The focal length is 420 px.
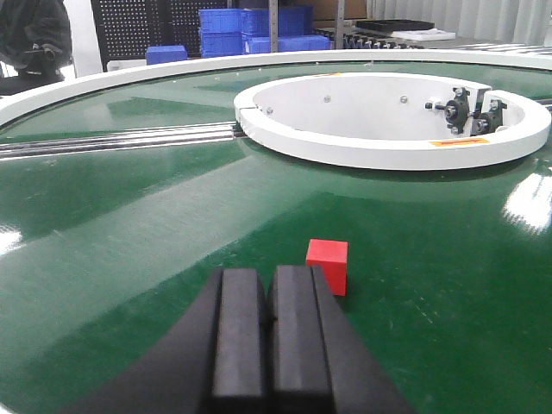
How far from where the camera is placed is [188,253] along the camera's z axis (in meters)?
0.45

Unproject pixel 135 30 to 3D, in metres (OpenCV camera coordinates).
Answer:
(-1.299, -1.576, 4.265)

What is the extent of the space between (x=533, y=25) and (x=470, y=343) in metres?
2.59

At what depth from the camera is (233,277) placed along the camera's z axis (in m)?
0.11

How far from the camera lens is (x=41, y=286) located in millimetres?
399

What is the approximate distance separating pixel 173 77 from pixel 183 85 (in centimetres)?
18.0

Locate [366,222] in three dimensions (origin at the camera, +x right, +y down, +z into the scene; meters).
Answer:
(0.117, 0.040, 0.495)

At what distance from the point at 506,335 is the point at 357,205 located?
23.7 centimetres

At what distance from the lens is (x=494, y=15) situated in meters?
2.58

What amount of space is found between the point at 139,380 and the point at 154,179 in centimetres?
57.5

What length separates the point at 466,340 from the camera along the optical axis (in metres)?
0.33

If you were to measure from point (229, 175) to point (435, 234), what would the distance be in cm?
30.3

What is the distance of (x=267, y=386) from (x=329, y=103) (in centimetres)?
116.0

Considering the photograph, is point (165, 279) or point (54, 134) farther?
point (54, 134)

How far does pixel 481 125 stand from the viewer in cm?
90.3

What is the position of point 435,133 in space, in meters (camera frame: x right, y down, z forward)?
(0.428, -0.141, 1.087)

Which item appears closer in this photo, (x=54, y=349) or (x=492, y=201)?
(x=54, y=349)

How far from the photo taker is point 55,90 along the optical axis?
1124mm

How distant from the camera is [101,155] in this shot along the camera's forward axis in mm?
740

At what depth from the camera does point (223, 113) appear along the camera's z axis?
99.1 centimetres

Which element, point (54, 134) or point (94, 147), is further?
point (54, 134)

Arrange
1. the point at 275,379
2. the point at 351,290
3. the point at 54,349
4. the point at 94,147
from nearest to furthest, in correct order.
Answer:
the point at 275,379 < the point at 54,349 < the point at 351,290 < the point at 94,147

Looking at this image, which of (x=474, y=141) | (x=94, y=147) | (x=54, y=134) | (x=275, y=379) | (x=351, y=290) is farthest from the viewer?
(x=54, y=134)
